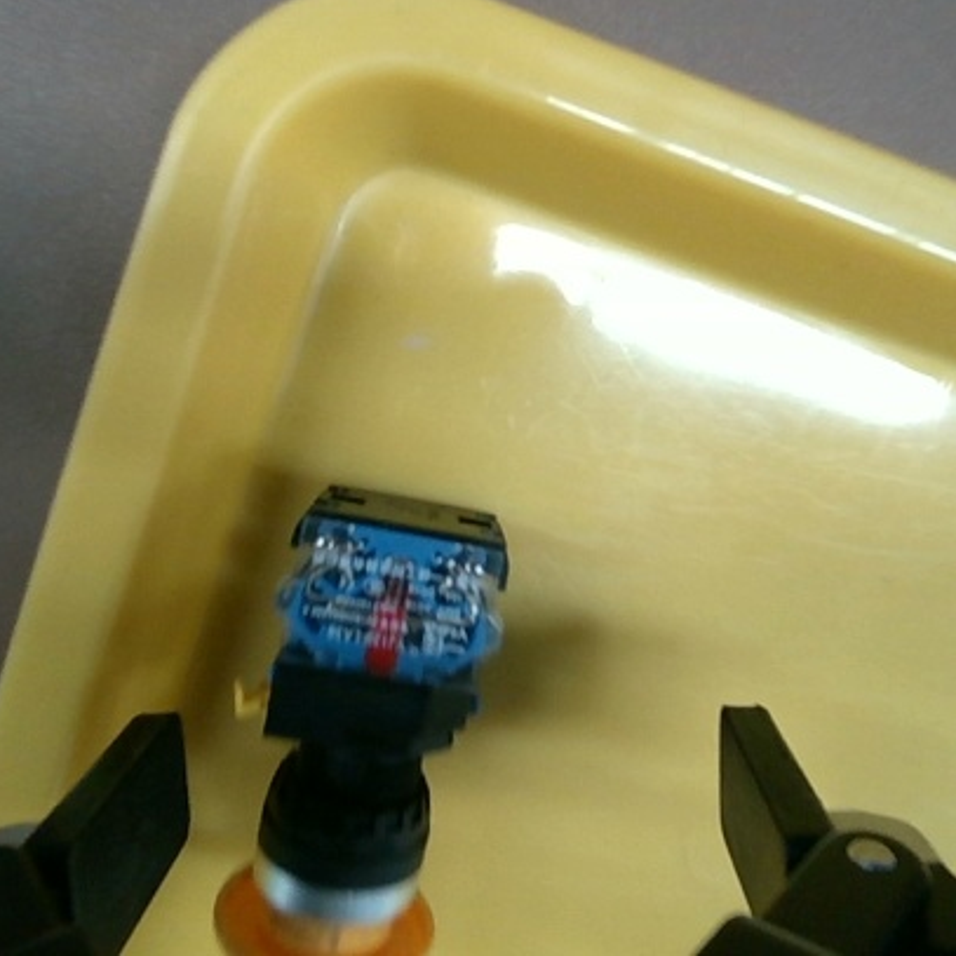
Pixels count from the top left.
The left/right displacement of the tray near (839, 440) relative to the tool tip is 74 mm to the right.
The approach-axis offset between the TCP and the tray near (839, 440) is 17 mm.
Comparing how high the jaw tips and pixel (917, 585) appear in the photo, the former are lower.
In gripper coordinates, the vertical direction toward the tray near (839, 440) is up.
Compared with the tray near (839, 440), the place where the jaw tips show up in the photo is lower.
